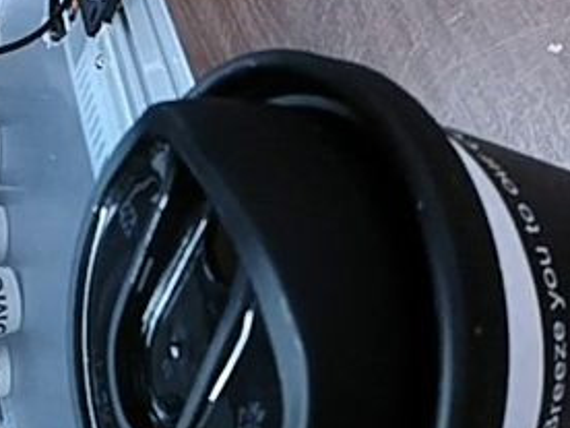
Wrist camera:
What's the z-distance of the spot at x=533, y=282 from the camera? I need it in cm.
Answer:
Roughly 8.7 cm.
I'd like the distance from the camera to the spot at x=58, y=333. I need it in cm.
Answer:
Roughly 51.7 cm.
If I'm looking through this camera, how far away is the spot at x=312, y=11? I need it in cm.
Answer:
Roughly 27.9 cm.
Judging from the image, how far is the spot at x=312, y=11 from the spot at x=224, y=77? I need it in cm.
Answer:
Roughly 18.1 cm.
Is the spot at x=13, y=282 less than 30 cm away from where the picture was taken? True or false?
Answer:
False.
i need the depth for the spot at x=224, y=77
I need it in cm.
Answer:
Roughly 10.9 cm.
